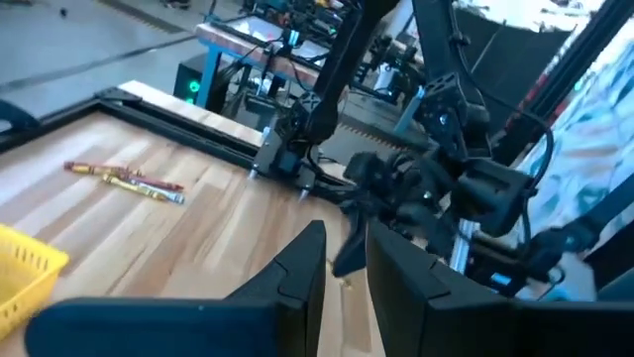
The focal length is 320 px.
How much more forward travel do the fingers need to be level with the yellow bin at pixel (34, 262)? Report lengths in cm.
15.2 cm
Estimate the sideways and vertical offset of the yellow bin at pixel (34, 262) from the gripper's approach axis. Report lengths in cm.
27.4 cm to the left, 11.5 cm down
